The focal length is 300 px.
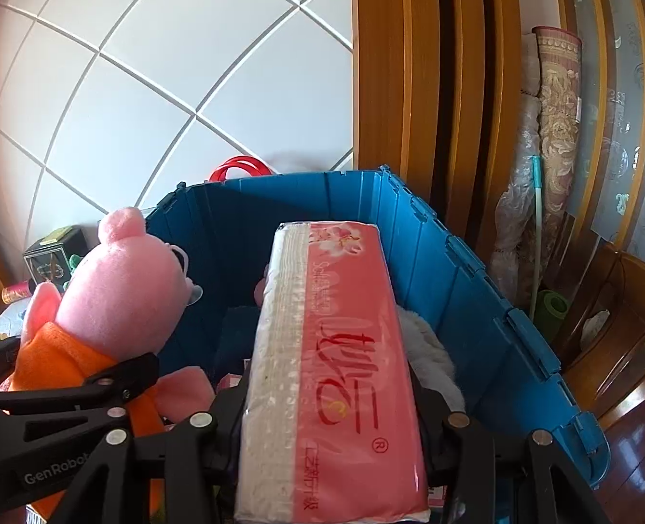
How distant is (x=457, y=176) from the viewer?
29.82 inches

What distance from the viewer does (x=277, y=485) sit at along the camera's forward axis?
0.188ft

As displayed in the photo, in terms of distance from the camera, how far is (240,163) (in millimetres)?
713

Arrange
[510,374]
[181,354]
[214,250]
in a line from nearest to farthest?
[510,374], [181,354], [214,250]

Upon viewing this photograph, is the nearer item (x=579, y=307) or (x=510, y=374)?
(x=510, y=374)

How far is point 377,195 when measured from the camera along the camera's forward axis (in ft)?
1.782

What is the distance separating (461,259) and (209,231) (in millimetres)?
488

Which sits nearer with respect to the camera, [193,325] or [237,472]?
[237,472]

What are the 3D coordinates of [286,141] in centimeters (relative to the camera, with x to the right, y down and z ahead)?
(-10.3, -34.5, 79.4)

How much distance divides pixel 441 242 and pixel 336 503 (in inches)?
11.35

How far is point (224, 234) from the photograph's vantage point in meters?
0.589

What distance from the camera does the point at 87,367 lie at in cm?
9.7

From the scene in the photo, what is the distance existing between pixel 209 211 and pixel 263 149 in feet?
1.071

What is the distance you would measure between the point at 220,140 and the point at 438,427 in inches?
33.72

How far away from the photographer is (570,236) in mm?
891

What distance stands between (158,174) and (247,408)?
2.937ft

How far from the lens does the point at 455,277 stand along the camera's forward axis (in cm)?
26.9

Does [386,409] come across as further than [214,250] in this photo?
No

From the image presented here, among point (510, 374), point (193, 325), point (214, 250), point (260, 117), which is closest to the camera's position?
point (510, 374)

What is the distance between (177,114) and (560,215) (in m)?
1.311

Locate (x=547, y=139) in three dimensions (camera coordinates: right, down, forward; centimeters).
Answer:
(75.2, -43.6, 72.3)

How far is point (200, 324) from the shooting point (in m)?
0.500

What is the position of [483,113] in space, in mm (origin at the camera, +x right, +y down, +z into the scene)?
(452, -436, 680)
